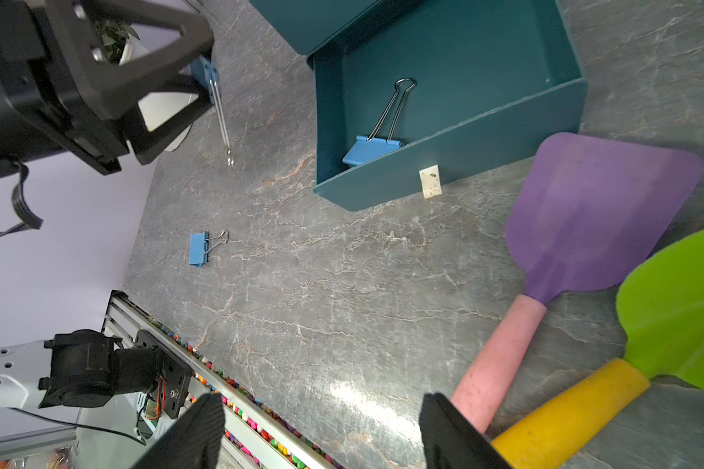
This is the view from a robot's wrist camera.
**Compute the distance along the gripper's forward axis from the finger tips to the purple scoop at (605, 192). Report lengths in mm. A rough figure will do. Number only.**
108

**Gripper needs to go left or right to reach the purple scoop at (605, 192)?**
right

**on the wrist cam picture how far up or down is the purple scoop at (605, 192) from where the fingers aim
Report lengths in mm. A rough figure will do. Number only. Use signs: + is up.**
39

